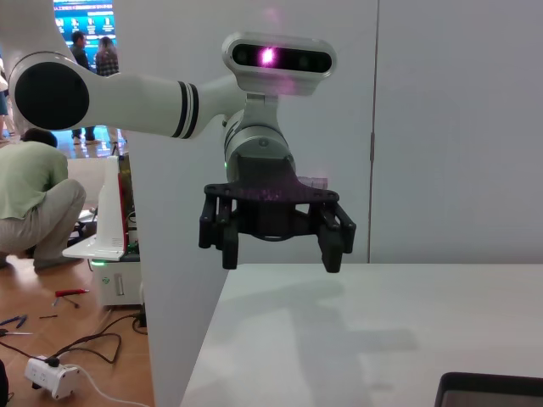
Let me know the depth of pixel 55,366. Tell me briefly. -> Pixel 55,366 lies at roughly 161 cm from the camera.
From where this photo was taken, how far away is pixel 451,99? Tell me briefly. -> The range from the camera to pixel 451,99 is 74 cm.
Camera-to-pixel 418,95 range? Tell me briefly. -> The distance from the camera to pixel 418,95 is 74 cm.
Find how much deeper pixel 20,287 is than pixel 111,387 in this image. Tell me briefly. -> Pixel 20,287 sits deeper in the scene than pixel 111,387, by 73 cm.
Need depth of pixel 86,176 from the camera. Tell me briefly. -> The camera is separated from pixel 86,176 by 336 cm.
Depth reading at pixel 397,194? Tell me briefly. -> From the viewpoint of this photo, pixel 397,194 is 78 cm away.
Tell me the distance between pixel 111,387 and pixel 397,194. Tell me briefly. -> Pixel 397,194 lies at a distance from pixel 111,387 of about 126 cm.
